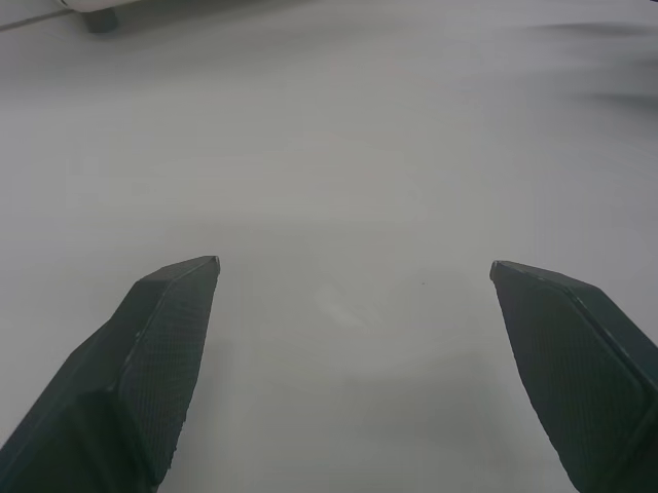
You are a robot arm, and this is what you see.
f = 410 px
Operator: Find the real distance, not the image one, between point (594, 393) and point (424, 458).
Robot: Between point (594, 393) and point (424, 458), the distance is 1.4 in.
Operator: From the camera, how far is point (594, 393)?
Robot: The scene depth at point (594, 393) is 2.5 in.
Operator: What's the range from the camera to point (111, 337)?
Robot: The distance from the camera to point (111, 337) is 2.5 in.
